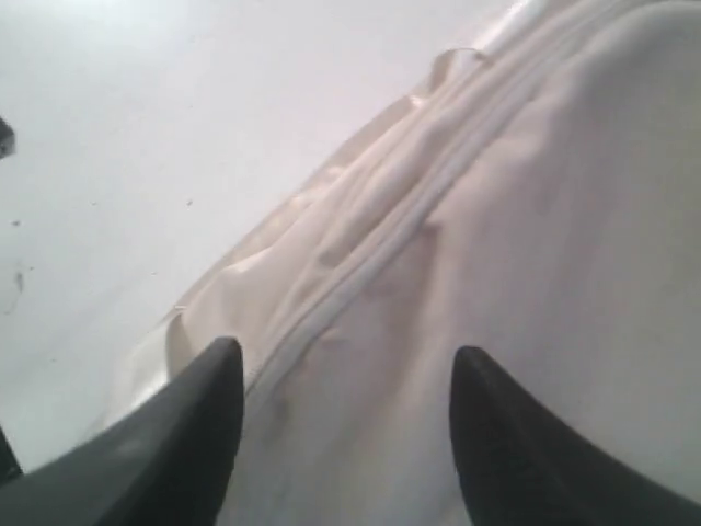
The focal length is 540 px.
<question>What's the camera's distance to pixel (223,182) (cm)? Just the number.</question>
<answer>43.4</answer>
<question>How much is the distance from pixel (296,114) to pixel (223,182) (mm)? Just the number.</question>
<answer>80</answer>
